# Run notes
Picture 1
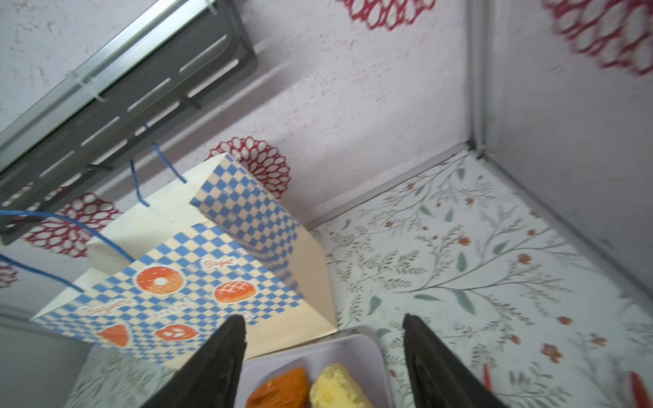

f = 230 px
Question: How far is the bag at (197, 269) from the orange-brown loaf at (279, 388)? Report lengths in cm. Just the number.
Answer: 22.4

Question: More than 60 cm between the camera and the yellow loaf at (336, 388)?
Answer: Nope.

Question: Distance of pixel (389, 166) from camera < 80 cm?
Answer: Yep.

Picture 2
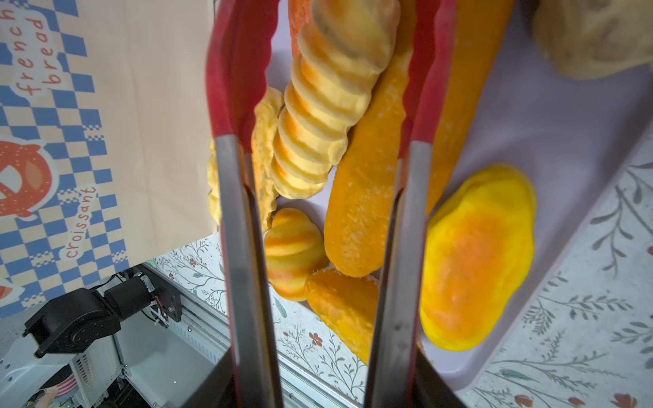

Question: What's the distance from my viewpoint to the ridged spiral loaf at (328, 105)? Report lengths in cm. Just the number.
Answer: 12.4

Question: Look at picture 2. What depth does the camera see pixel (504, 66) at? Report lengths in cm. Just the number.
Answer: 13.7

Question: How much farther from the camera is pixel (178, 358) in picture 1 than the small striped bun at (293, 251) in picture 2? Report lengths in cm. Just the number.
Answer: 16.1

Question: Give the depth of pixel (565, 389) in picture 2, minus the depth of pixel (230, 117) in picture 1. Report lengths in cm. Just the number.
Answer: -22.6

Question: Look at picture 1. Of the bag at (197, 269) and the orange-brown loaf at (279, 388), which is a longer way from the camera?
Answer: orange-brown loaf

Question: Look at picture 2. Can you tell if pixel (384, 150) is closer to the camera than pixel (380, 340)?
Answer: Nope.

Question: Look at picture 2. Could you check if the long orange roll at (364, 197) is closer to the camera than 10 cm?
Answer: Nope.

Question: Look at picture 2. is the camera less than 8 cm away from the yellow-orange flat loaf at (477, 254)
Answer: Nope.

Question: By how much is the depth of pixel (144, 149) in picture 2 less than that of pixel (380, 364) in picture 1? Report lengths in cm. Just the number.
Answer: 11.2

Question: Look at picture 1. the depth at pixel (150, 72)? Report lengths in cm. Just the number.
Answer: 28.7

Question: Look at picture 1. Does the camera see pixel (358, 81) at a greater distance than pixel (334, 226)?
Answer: Nope.

